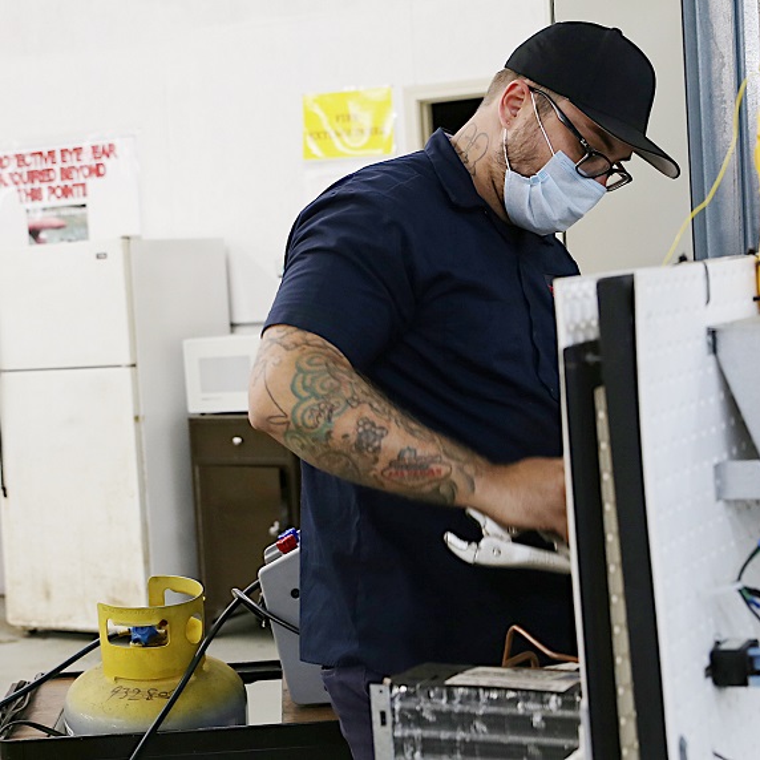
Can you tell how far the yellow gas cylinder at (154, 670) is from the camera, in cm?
273.4
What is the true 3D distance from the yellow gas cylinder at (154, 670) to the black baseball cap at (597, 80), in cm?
105.0
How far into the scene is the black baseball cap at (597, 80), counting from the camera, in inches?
96.7
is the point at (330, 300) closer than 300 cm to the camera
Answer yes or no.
Yes
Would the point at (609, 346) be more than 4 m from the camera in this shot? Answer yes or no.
No
